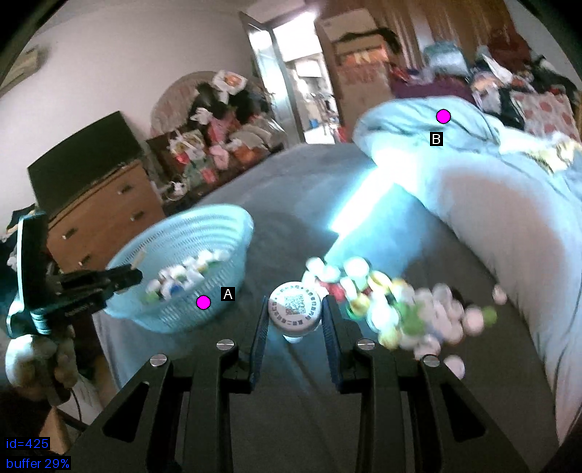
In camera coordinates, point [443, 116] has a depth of 23.2 in.
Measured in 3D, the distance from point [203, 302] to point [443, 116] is 37.3 in.
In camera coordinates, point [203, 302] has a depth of 12.0 in.
